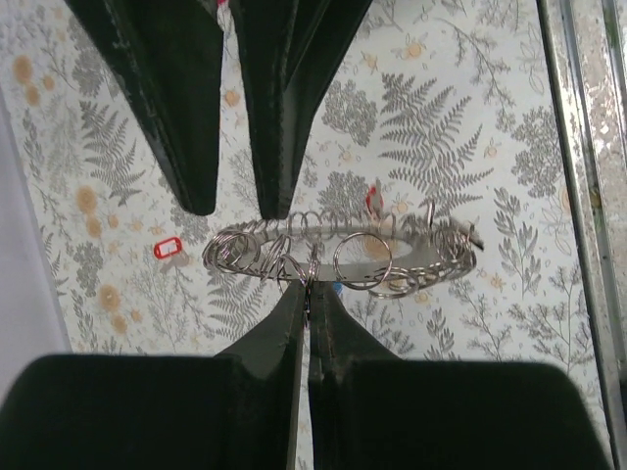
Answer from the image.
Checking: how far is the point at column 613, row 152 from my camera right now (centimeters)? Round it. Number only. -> 33
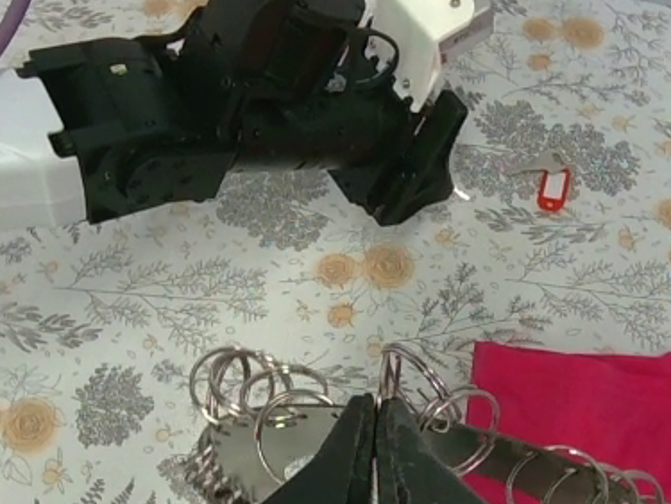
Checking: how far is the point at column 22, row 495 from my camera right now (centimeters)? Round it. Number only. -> 48
